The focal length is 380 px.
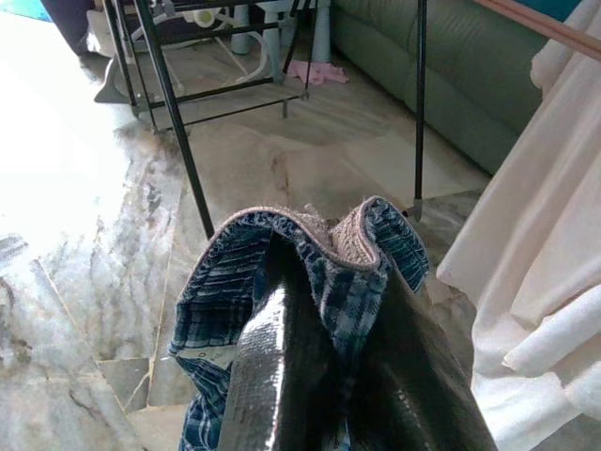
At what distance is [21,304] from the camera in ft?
2.595

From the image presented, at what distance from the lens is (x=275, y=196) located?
1044 millimetres

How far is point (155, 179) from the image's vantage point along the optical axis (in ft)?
3.465

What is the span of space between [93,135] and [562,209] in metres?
1.209

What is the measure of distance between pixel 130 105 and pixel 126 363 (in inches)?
34.96

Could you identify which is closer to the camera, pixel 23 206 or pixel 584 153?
pixel 584 153

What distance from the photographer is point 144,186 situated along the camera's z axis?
103.7 centimetres

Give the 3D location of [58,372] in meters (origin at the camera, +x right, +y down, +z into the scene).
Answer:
(-0.457, 0.277, 0.709)

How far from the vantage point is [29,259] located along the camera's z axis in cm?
86.2

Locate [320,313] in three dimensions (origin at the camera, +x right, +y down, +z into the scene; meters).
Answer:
(0.003, 0.014, 0.060)

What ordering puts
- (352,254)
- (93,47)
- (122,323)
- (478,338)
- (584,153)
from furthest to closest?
(93,47) > (122,323) > (478,338) > (584,153) > (352,254)

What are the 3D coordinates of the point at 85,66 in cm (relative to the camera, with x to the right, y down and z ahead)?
(-80.3, -58.5, 140.1)

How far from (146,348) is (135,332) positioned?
4.4 cm

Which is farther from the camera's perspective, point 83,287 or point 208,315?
point 83,287

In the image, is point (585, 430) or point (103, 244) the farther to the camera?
point (103, 244)

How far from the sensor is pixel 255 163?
112.6 centimetres

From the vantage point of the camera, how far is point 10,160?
41.79 inches

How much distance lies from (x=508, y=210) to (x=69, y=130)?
4.004 feet

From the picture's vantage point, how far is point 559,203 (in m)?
0.428

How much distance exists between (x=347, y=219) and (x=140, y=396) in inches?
29.83

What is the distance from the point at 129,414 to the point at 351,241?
2.496ft

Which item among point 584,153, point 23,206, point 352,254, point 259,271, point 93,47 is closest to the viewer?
point 352,254

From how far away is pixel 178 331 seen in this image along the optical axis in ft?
0.334
